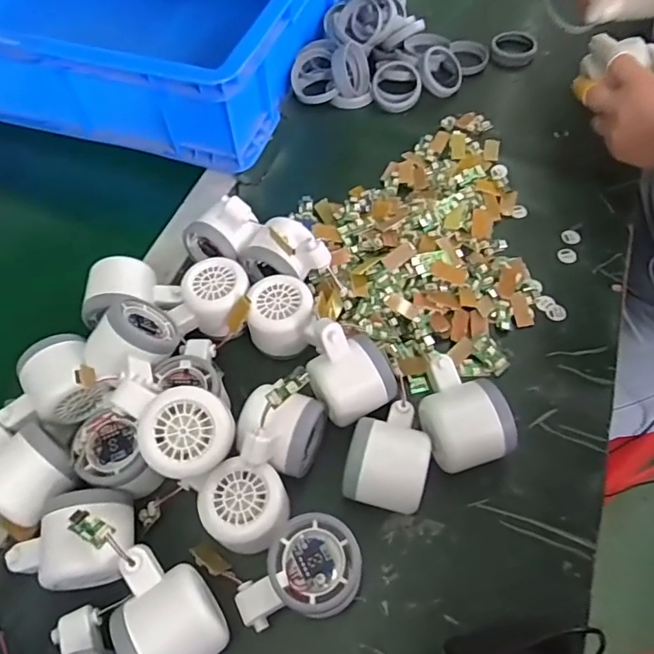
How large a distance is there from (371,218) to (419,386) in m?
0.172

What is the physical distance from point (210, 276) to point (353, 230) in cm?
14.5

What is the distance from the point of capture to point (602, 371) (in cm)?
44.3

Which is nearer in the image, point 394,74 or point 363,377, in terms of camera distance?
point 363,377

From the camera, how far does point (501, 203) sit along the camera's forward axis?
53.8cm

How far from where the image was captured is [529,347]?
1.514 feet

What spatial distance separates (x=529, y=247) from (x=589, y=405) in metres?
0.165

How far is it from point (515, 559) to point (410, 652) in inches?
3.80

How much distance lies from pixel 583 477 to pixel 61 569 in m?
0.375

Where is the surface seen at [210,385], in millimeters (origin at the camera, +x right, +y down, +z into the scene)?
(-89, 45, 401)

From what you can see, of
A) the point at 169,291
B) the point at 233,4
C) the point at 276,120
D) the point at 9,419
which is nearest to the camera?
the point at 9,419

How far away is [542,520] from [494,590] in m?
0.062

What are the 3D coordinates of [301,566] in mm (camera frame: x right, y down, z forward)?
(-16, 153, 335)

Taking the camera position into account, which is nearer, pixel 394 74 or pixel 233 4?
pixel 394 74

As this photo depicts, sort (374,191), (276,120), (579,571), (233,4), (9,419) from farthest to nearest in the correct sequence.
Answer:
(233,4) > (276,120) > (374,191) > (9,419) > (579,571)

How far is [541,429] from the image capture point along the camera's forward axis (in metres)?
0.423

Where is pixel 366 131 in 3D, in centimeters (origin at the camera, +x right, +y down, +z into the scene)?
(4.6, -22.7, 61.0)

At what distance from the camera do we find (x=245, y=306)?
1.411 ft

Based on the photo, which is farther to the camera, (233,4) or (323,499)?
(233,4)

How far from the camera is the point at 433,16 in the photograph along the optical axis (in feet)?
2.981

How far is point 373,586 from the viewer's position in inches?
14.54

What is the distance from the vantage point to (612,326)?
460 millimetres

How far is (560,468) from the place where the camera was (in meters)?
0.405
